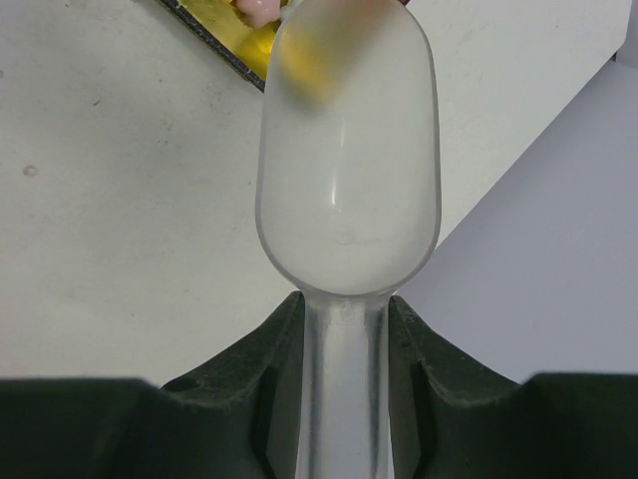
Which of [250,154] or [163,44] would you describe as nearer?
[163,44]

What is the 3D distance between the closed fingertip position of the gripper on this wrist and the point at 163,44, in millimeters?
160

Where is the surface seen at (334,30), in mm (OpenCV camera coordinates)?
(5, -66, 136)

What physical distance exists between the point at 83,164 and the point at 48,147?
0.057 feet

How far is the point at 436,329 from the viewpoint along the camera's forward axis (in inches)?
21.22

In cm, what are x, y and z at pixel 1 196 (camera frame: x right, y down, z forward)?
(-15.2, -2.1, 21.8)

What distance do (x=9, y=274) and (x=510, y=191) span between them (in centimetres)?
53.9

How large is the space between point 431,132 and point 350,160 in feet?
0.09

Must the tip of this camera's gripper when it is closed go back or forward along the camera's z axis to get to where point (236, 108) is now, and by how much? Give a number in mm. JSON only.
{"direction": "forward", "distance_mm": 114}

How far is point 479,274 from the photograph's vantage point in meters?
0.54

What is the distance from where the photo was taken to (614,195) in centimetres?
50.1

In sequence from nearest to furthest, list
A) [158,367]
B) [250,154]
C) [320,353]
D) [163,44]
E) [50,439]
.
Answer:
1. [50,439]
2. [320,353]
3. [163,44]
4. [250,154]
5. [158,367]

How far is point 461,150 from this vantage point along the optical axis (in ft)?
1.44

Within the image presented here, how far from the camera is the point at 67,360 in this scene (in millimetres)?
298

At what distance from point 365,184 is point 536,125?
47.2cm

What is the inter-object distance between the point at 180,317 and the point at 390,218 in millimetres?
255

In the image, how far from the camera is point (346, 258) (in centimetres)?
12.6

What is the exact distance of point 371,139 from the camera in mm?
131

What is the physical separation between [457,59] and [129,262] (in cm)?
29.9

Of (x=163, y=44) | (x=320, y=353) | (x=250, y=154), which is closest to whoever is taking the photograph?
(x=320, y=353)

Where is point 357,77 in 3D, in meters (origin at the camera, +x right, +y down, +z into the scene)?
(0.012, -0.050, 0.134)

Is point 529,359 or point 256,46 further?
point 529,359

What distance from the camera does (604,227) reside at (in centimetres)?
49.2

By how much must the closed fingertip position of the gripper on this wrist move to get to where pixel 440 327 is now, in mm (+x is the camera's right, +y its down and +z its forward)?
(145, 93, 387)

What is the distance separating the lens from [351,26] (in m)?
0.14

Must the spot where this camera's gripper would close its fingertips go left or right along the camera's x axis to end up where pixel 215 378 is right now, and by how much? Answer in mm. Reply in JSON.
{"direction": "left", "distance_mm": 25}

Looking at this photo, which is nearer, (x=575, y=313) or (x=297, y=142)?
(x=297, y=142)
